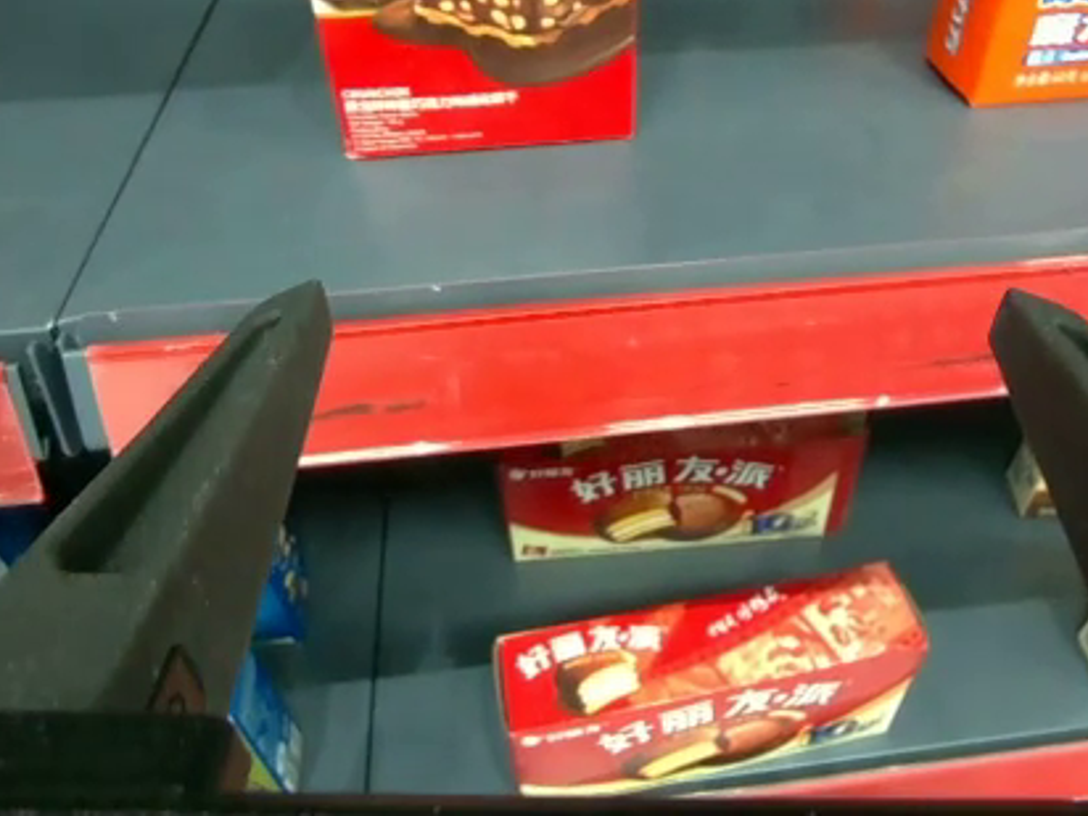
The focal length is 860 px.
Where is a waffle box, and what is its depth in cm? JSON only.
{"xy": [658, 695], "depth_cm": 48.6}
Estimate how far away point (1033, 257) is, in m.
0.265
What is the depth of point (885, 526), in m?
0.701
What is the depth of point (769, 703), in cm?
51.0
